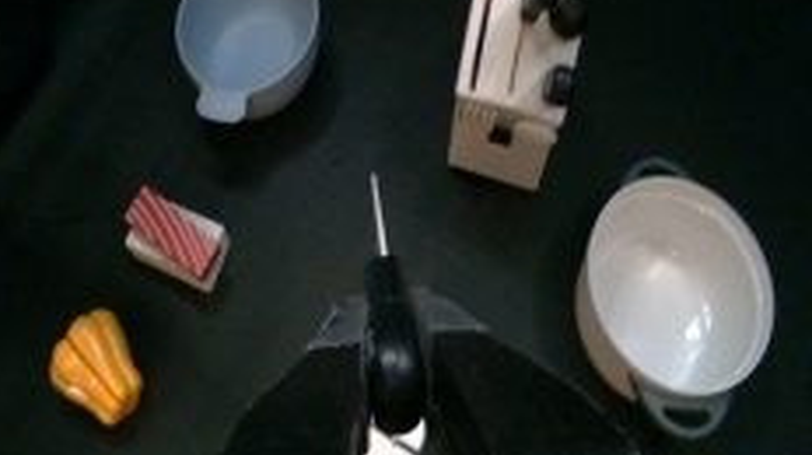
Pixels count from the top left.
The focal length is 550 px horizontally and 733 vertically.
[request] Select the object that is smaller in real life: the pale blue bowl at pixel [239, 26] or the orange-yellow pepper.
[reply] orange-yellow pepper
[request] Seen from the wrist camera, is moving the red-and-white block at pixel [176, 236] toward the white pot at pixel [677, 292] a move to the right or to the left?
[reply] right
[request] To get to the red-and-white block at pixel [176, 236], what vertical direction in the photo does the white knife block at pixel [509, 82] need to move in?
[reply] down
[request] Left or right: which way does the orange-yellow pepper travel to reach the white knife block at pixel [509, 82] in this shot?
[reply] right
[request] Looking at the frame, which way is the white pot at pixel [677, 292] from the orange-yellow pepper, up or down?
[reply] up
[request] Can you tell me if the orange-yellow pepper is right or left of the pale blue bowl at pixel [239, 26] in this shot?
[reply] left
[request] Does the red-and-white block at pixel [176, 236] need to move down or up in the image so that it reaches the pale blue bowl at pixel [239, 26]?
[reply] up
